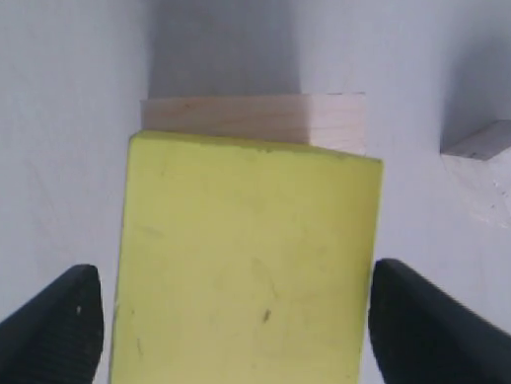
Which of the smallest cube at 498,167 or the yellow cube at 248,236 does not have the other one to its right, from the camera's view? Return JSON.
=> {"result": "the smallest cube"}
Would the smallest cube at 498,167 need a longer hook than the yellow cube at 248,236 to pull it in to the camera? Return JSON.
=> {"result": "yes"}
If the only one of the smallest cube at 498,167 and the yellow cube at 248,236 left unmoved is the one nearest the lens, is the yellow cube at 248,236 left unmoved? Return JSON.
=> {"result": "yes"}
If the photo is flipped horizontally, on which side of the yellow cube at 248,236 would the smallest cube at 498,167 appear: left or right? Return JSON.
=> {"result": "left"}
